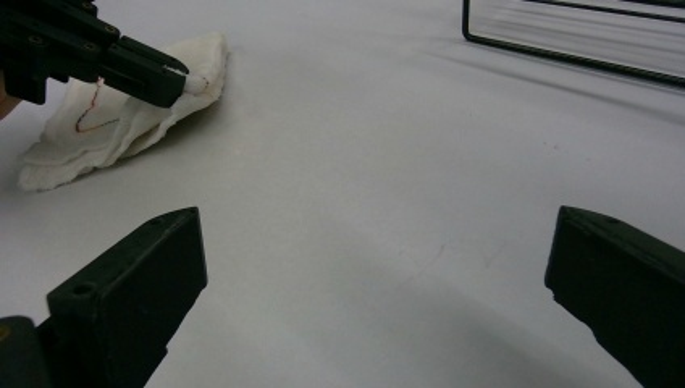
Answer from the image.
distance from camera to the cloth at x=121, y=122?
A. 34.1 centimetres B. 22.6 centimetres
B. 22.6 centimetres
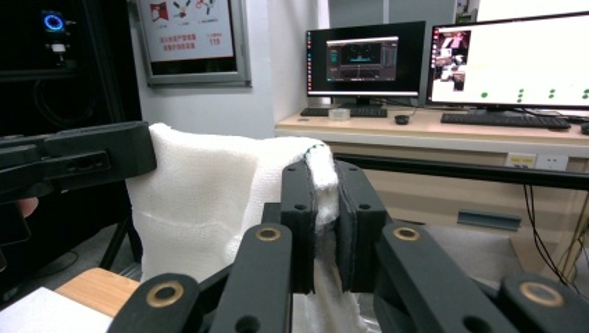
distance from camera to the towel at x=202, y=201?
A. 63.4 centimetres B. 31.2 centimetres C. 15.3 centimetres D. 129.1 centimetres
C. 15.3 centimetres
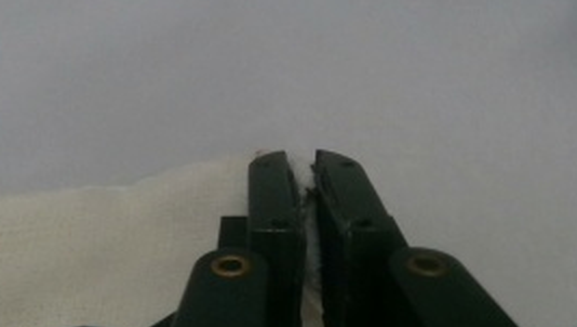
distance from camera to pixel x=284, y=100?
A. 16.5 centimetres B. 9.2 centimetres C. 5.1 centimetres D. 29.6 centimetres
A. 16.5 centimetres
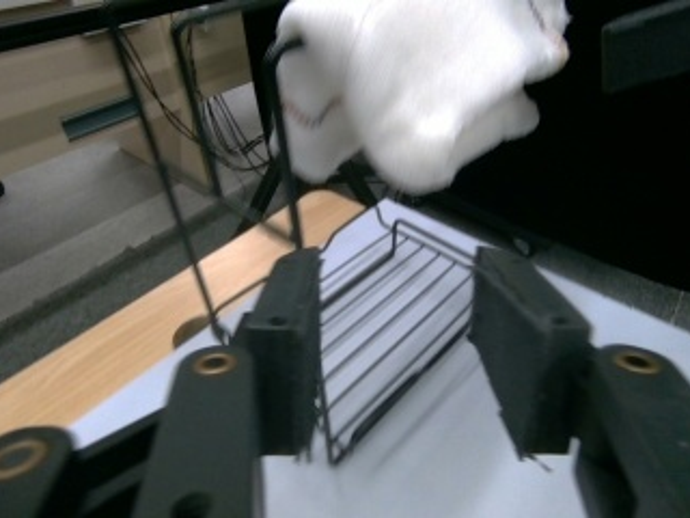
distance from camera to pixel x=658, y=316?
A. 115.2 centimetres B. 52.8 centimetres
A. 115.2 centimetres
